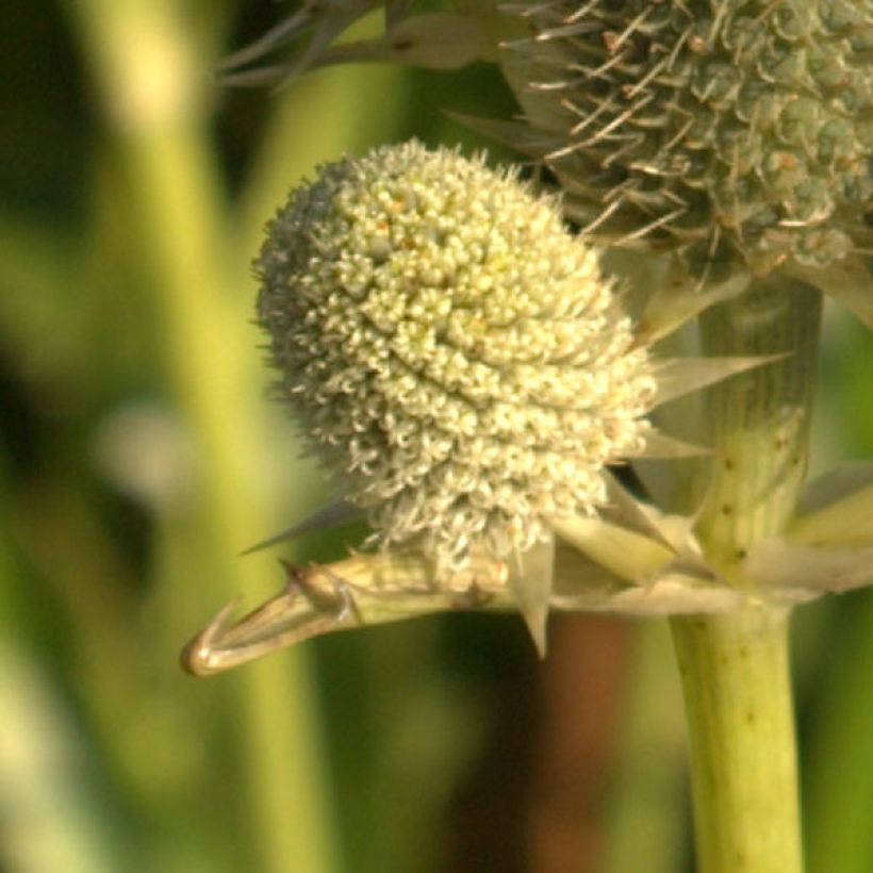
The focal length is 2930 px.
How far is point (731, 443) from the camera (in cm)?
14.1
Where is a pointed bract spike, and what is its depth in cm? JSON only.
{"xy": [422, 43], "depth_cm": 14.2}
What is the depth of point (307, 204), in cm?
12.9
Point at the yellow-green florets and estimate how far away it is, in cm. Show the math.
Pixel: (450, 349)
Opposite edges: (323, 167), (562, 512)
Size in the image = √((562 − 323)² + (512 − 167)²) = 420 px
True size ≈ 1.8 cm
Depth = focal length × true size / size in the image = 2930 × 1.8 / 420 = 12.6 cm
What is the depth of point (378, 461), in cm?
13.0
